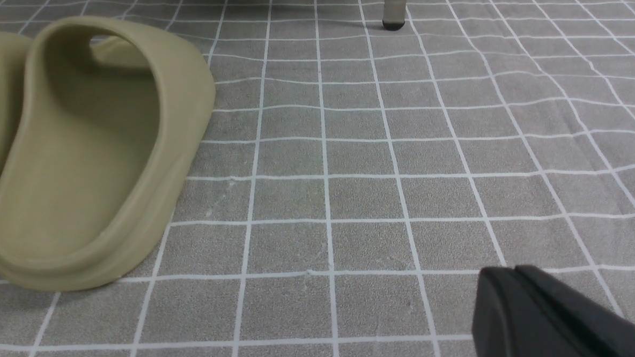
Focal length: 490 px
State how much farther from the camera the spot at pixel (523, 64) is than the spot at pixel (611, 136). Use millimetres. -> About 73 mm.
From this vantage point, how far off is the spot at pixel (189, 318) in millimetres? -> About 247 mm.
Does the camera see the spot at pixel (518, 27) from a shorter distance than the spot at pixel (18, 281)? Yes or no? -> No.
what is distance of the spot at pixel (480, 224) to the camera
Use millimetres. -> About 296 mm.
Range to the spot at pixel (105, 112) in millimetres? -> About 352 mm.
How far apart, point to point, are the spot at pixel (189, 318) and the spot at pixel (480, 224) in millimetres? -> About 177 mm.
